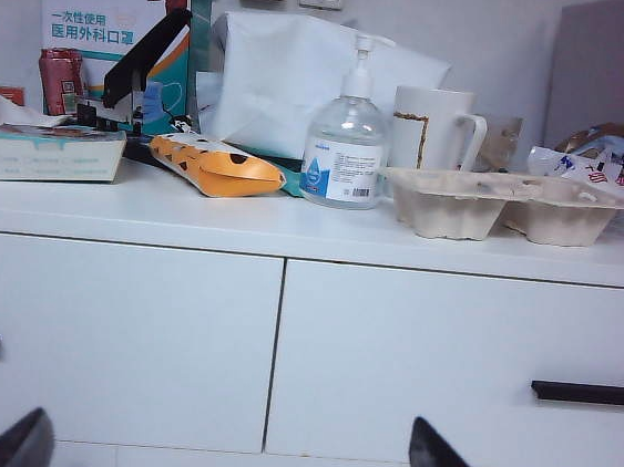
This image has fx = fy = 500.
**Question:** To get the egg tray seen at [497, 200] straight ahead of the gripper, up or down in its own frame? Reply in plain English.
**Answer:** The gripper should go down.

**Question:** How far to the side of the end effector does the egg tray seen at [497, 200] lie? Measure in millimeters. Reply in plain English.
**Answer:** 188mm to the right or so.

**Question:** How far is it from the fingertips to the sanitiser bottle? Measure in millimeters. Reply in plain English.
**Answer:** 410mm.

